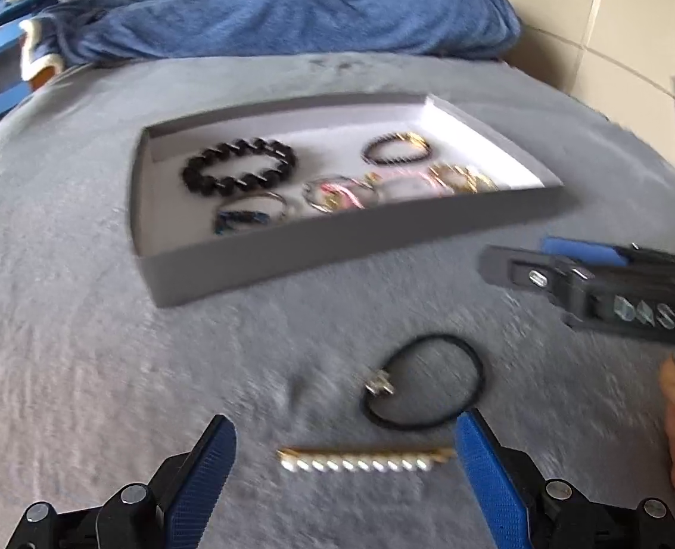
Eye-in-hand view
Prompt: Which sits closer to the camera, the surface at (308, 343) or the surface at (430, 260), in this frame?
Response: the surface at (308, 343)

Prompt: Which sits closer to the camera, the surface at (135, 105) or the surface at (170, 515), in this frame?
Response: the surface at (170, 515)

Prompt: Which sits closer to the camera, the surface at (206, 509) or the surface at (312, 62), in this frame?
Response: the surface at (206, 509)

Prompt: Quick one: depth of the surface at (122, 120)? No need to be exact.
Response: 39 cm

Prompt: How far would I have to move to get from the surface at (122, 120) to the surface at (170, 515) in a straight line? No need to be exact.
Response: 48 cm

Prompt: Now find how far the surface at (312, 62) is from the surface at (308, 343). No need to be exact.
Response: 64 cm

Prompt: How far off is the surface at (135, 105) from the surface at (430, 260)? No need to be exact.
Response: 48 cm

